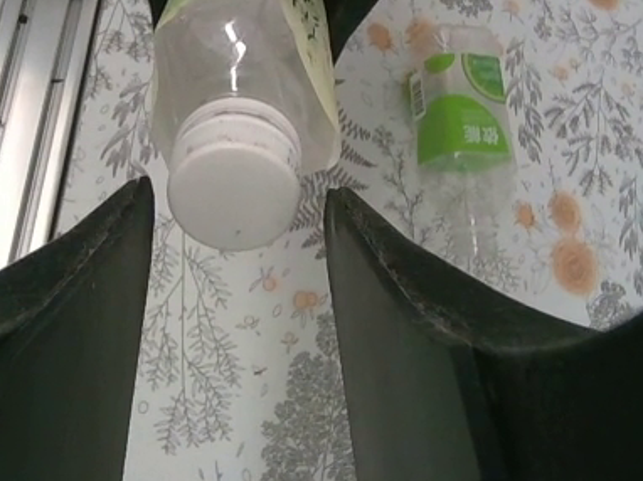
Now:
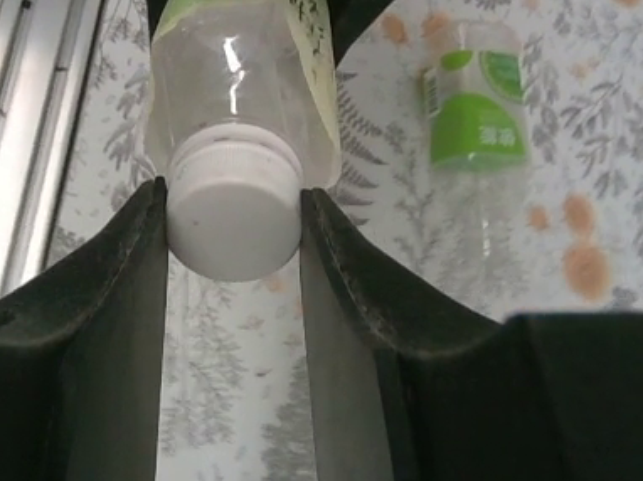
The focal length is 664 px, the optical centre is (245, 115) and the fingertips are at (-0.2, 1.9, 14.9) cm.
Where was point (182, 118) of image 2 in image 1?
[184, 98]
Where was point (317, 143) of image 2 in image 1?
[315, 122]
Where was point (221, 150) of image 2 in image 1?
[222, 121]
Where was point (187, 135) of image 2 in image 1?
[189, 112]
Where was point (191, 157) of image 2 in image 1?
[192, 130]
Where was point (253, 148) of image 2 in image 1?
[253, 120]
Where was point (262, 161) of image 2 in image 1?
[262, 132]
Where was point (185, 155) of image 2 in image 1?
[188, 129]
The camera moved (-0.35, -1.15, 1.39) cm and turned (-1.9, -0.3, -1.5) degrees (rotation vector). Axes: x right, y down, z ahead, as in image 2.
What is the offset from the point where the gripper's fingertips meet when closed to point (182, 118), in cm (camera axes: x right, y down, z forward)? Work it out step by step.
In image 1: (184, 98)
Lens distortion: small
Without the rotation = (184, 98) rotated by (1.9, 0.3, 1.5) degrees = (188, 74)
Shift in y = 74 - 118 = -44 px
Pixels from centre = 74 - 115 = -41 px
Depth = (focal length * move down - pixels from centre * move ahead) / shift = (664 * (-1.15) - (-41) * 1.39) / (-44) = (-763.6 - (-56.99)) / (-44) = -706.61 / (-44) = 16.1 cm
Right of the camera = (x - centre x) * depth / focal length = (182 - 245) * 16.1 / 664 = -1.5 cm
Down from the camera = (y - centre y) * depth / focal length = (118 - 115) * 16.1 / 664 = 0.1 cm
Offset = (right, down, depth) - fingertips = (-1.5, 0.1, 16.1) - (-0.2, 1.9, 14.9) = (-1.3, -1.8, 1.2) cm
Between the fingers? no
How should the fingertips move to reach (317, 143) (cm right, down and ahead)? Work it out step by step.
In image 1: (315, 122)
Lens distortion: small
Without the rotation = (315, 122) rotated by (1.9, 0.3, 1.5) degrees = (319, 102)
Shift in y = 102 - 143 = -41 px
Pixels from centre = 102 - 115 = -13 px
Depth = (focal length * move down - pixels from centre * move ahead) / shift = (664 * (-1.15) - (-13) * 1.39) / (-41) = (-763.6 - (-18.07)) / (-41) = -745.53 / (-41) = 18.2 cm
Right of the camera = (x - centre x) * depth / focal length = (317 - 245) * 18.2 / 664 = 2.0 cm
Down from the camera = (y - centre y) * depth / focal length = (143 - 115) * 18.2 / 664 = 0.8 cm
Offset = (right, down, depth) - fingertips = (2.0, 0.8, 18.2) - (-0.2, 1.9, 14.9) = (2.2, -1.1, 3.3) cm
Between the fingers? no
